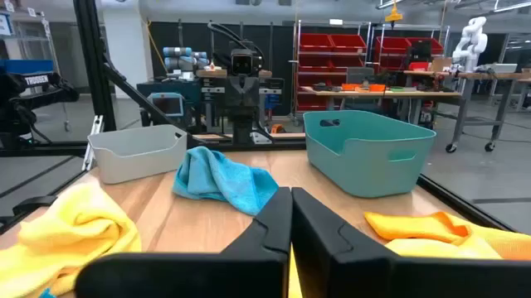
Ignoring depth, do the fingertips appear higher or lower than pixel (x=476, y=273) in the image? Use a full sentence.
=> In the image, the fingertips appear higher than pixel (x=476, y=273).
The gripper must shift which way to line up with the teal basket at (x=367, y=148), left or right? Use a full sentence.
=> To line up with the teal basket at (x=367, y=148), the gripper must shift right.
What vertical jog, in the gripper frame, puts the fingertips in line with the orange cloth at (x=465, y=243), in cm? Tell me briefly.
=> You'd move 12.4 centimeters down.
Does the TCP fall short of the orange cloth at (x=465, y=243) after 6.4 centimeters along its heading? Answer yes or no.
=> yes
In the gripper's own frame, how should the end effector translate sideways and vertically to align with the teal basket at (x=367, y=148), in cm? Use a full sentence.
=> The gripper should go 15.7 centimeters to the right and 9.9 centimeters down.
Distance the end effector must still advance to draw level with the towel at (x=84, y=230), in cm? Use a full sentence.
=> The approach-axis offset between the TCP and the towel at (x=84, y=230) is 16.8 centimeters.
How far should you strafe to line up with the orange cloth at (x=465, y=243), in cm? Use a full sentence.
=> The lateral shift required before the jaws line up with the orange cloth at (x=465, y=243) is 18.6 centimeters to the right.
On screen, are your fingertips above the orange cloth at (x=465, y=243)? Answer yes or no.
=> Yes.
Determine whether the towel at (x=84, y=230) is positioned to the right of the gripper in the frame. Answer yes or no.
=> no
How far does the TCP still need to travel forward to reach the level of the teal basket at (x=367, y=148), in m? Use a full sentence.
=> The forward offset of the teal basket at (x=367, y=148) from the gripper's fingertips along the approach axis is 0.328 meters.
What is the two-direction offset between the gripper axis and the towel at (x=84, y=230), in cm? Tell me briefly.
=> Shift 22.9 centimeters to the left and 14.5 centimeters down.
